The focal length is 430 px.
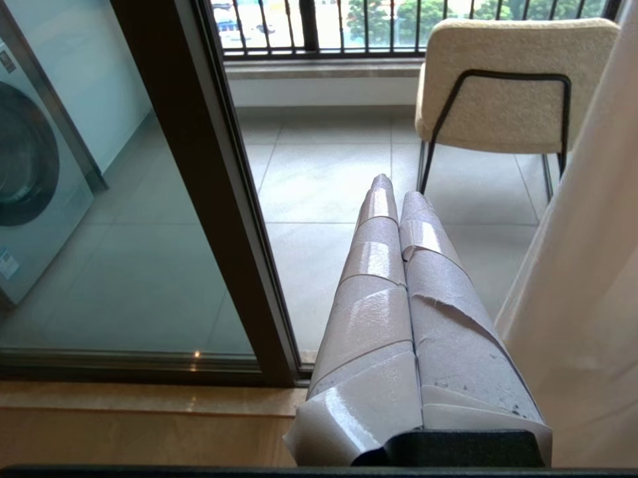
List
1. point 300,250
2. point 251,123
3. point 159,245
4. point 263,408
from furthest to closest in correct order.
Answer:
point 251,123, point 300,250, point 263,408, point 159,245

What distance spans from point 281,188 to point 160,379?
990mm

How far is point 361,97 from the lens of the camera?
90.89 inches

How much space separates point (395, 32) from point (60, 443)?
2159 millimetres

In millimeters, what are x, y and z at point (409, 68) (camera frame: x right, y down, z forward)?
(456, -863, 2159)

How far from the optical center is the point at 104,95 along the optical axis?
0.676 metres

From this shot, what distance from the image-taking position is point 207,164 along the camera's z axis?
2.363 feet

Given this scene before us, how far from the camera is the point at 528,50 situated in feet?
3.660

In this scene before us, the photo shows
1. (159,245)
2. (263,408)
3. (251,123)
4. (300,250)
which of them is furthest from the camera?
(251,123)

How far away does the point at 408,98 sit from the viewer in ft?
7.468

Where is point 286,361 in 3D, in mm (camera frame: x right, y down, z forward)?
(-85, 328, 1159)

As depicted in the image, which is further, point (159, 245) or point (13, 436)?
point (13, 436)

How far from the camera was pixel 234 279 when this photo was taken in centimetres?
93.1

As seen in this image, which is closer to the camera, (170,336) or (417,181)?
(170,336)

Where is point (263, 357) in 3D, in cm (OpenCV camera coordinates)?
(-14.6, 31.5, 115.5)

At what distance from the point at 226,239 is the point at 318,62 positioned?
1.701 metres

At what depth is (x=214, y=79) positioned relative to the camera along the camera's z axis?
65.4cm

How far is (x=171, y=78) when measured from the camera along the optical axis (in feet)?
2.022

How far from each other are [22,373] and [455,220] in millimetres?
1558

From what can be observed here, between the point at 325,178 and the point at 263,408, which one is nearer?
the point at 263,408

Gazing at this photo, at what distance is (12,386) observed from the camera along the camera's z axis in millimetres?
1369

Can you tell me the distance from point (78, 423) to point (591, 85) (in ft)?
5.702

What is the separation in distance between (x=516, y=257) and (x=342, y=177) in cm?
85.5
